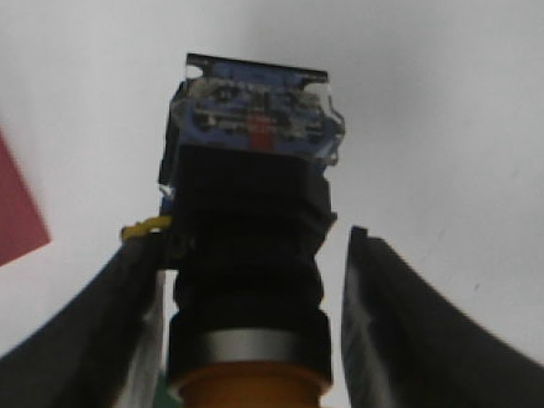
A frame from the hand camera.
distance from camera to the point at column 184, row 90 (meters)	0.122
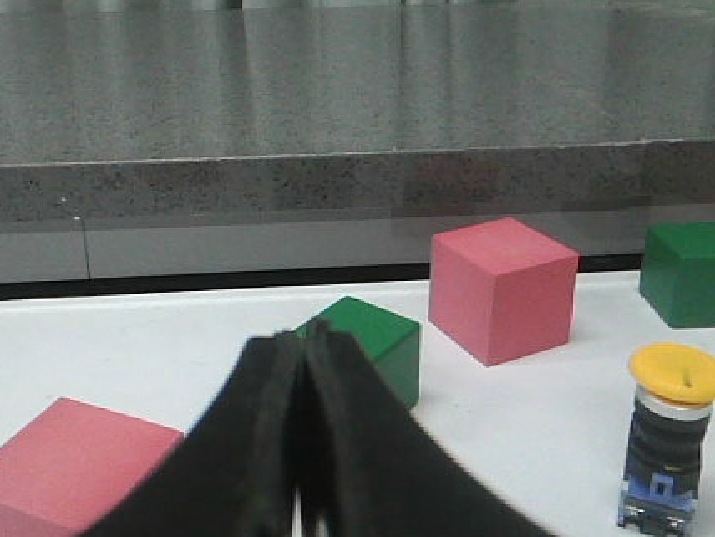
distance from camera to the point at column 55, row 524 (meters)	0.287
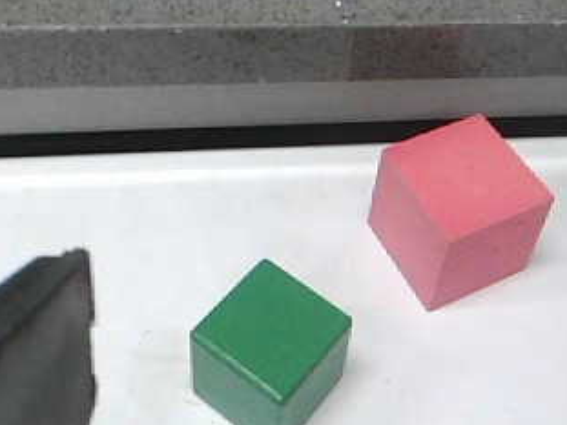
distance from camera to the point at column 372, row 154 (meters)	0.504
